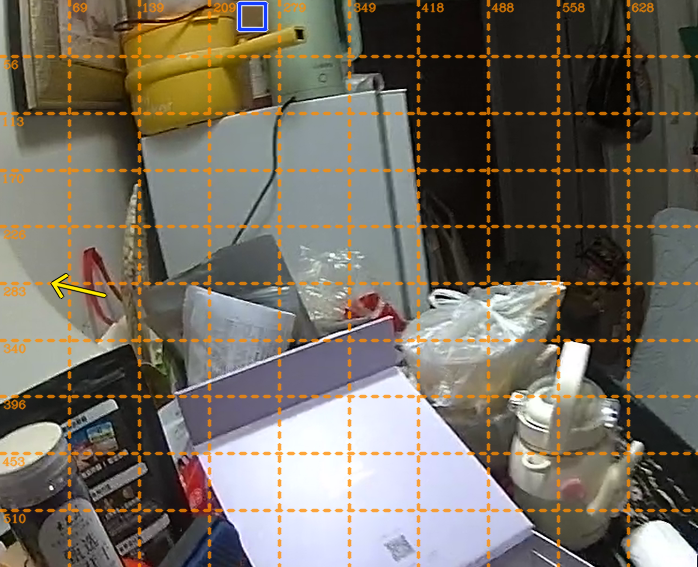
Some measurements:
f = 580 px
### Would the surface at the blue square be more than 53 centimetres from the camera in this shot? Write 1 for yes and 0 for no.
1

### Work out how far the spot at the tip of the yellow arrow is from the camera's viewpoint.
About 75.9 centimetres

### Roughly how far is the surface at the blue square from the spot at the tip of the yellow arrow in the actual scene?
About 66.0 centimetres

